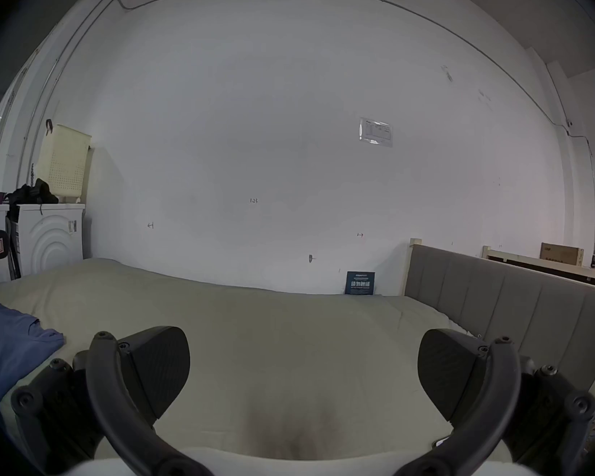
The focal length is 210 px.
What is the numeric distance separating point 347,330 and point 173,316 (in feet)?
2.08

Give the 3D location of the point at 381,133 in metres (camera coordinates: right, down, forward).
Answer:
(0.520, -0.648, 1.093)

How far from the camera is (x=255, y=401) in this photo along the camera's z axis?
34.4 centimetres

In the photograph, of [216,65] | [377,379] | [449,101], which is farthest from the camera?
[449,101]

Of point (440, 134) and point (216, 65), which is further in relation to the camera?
point (440, 134)

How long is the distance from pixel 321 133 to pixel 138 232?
1.28 m

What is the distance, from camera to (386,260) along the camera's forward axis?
1.17 metres

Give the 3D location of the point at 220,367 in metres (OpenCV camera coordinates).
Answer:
(-0.198, 0.329, 0.435)

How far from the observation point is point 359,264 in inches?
45.80

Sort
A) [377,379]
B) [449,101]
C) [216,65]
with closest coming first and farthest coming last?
[377,379] → [216,65] → [449,101]

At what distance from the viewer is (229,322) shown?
2.214ft

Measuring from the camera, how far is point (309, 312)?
84.3cm

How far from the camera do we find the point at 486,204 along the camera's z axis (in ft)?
3.96

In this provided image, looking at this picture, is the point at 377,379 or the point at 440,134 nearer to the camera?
the point at 377,379

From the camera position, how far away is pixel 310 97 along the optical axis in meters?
1.04

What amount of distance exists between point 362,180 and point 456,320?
87.5cm

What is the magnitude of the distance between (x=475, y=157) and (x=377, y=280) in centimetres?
132.4

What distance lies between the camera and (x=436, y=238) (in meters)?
1.19

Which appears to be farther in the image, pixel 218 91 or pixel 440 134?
pixel 440 134

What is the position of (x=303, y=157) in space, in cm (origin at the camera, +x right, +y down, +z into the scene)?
(3.3, -44.8, 107.9)

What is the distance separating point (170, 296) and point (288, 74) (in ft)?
4.56

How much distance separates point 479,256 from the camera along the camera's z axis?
1.24m

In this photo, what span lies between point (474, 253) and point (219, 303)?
71.08 inches
